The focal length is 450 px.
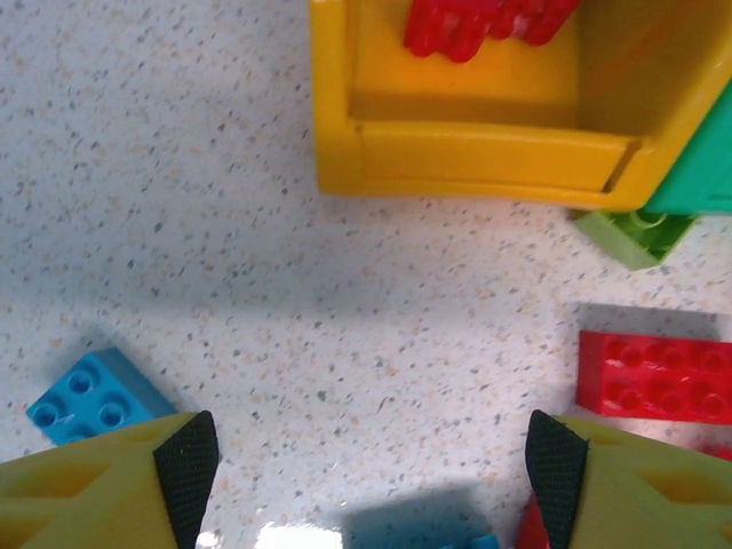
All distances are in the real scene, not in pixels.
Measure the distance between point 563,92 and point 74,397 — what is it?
22.9cm

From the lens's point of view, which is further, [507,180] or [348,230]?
[348,230]

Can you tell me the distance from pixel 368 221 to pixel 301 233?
0.029 meters

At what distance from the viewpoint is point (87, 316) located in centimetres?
18.0

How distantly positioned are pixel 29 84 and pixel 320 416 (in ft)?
0.609

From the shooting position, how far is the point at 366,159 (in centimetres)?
15.0

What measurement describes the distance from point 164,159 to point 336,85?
94 millimetres

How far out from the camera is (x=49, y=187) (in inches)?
7.21

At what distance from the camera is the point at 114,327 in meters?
0.180

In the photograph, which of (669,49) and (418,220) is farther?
(418,220)

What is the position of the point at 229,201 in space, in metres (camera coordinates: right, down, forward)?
(-0.057, -0.030, 0.185)

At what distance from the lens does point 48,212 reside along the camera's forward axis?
0.598 feet

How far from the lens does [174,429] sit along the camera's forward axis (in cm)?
7.9

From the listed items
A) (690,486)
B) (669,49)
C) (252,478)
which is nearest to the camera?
(690,486)

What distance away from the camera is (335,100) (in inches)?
5.28

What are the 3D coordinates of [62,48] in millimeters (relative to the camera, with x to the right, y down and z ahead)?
(-129, -96, 187)

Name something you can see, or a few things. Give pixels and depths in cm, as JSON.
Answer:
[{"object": "yellow bin", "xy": [480, 160], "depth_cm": 15.3}]

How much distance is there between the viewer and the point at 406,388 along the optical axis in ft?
0.600
